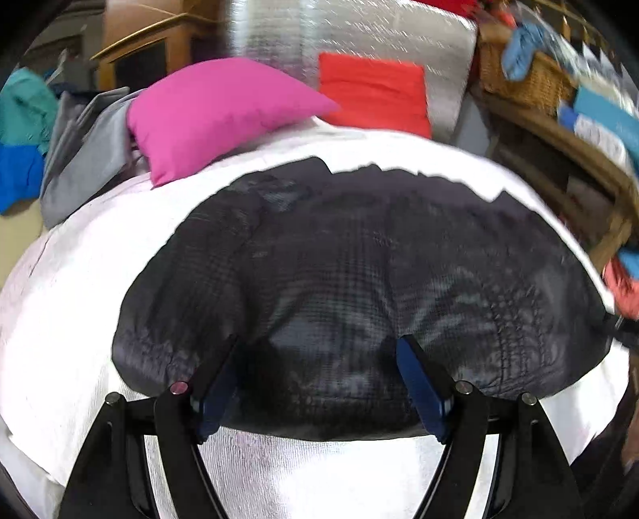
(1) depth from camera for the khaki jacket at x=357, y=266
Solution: Not in frame.
(2) Let me know the depth of the large black quilted jacket at x=359, y=279.
Solution: 0.139 meters.
(3) Measure how far the surface at x=506, y=355 and the red cushion at x=375, y=98 are from each other.
Solution: 0.815 meters.
